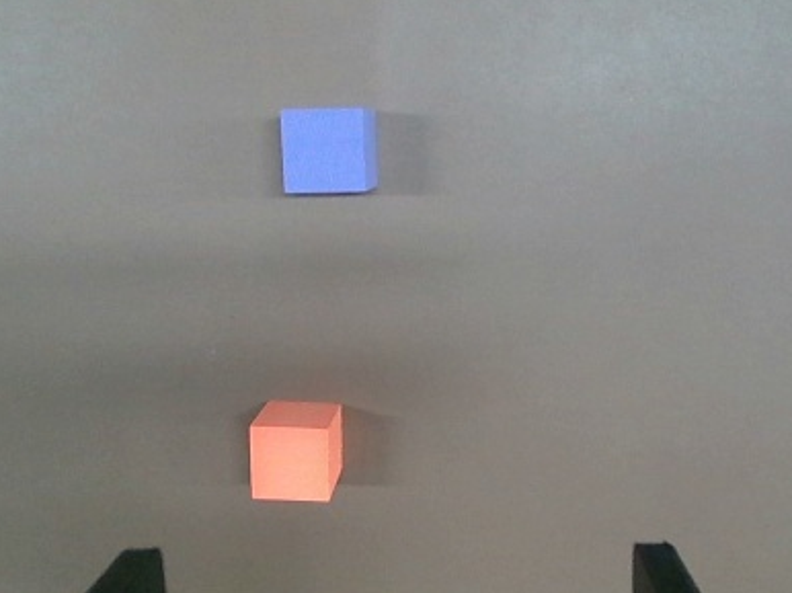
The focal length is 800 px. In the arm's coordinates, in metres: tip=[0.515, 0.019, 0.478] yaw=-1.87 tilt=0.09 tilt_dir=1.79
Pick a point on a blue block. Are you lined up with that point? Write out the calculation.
Blue block: pixel (331, 144)
Where the gripper would land: (478, 249)
Gap right in the image ≈ -0.102 m
Gap up in the image ≈ 0.084 m
Image right, in the arm's axes = (cos(yaw), sin(yaw)) = (cos(-1.87), sin(-1.87)) = (-0.295, -0.956)
Image up, in the arm's axes = (-sin(yaw), cos(yaw)) = (0.956, -0.295)
Move = gap right × image right + gap up × image up = -0.102 × (-0.295, -0.956) + 0.084 × (0.956, -0.295) = (0.110, 0.073) m
Goal = tip + move = (0.515, 0.019) + (0.110, 0.073) = (0.625, 0.092) m
Length of the move = √(0.110² + 0.073²) = 0.132 m
Lined up (within 0.02 m)? 0.132 ≥ 0.02, so no
